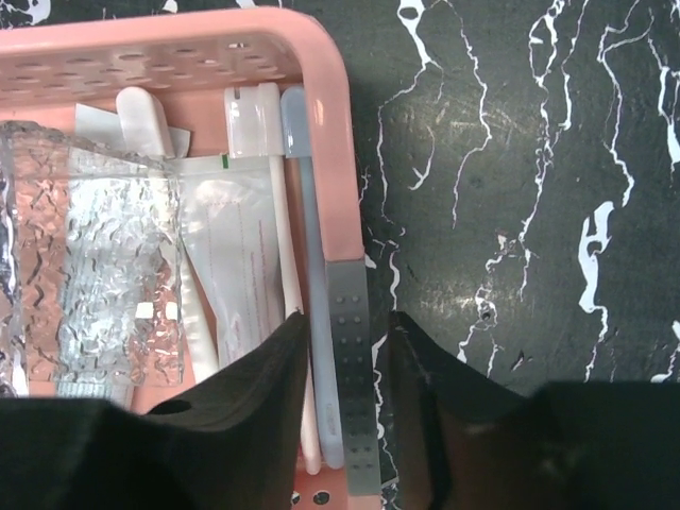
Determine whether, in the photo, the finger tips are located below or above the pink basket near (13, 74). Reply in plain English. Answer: The finger tips appear below the pink basket near (13, 74) in the photo.
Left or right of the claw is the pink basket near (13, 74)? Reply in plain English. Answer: Left, judging by the image.
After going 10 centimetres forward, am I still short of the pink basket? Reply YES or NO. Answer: NO
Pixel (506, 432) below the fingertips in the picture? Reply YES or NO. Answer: YES.
